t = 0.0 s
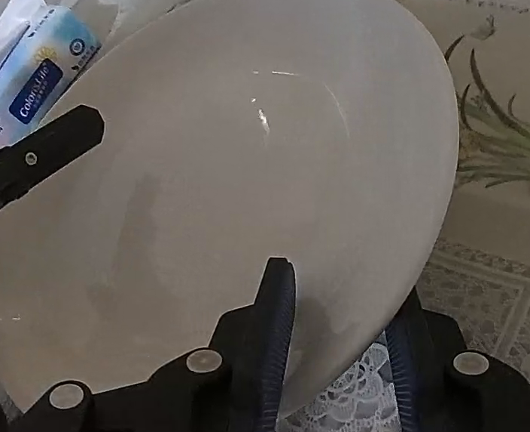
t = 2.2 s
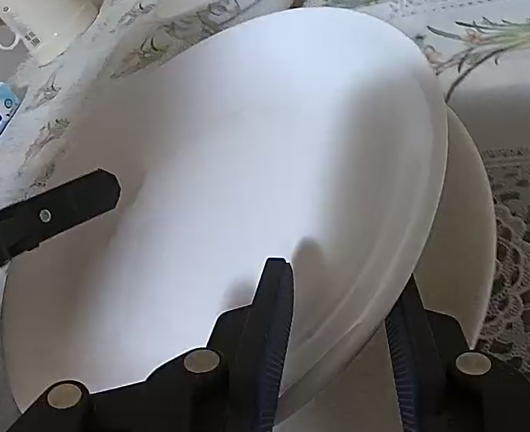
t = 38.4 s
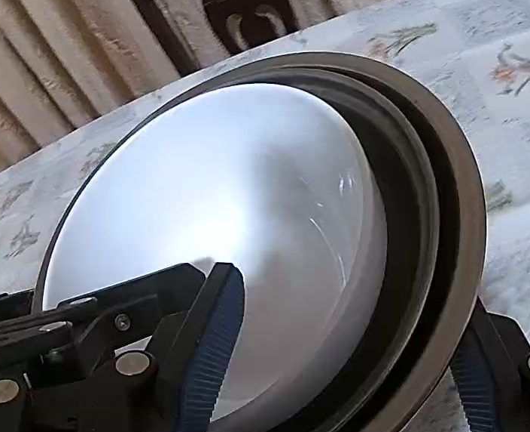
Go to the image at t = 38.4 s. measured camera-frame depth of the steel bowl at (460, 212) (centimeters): 10.5
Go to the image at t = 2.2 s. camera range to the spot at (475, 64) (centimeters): 19.6
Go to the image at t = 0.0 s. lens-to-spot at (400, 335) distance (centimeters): 9.4
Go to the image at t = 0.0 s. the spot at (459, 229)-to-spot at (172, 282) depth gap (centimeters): 4.8
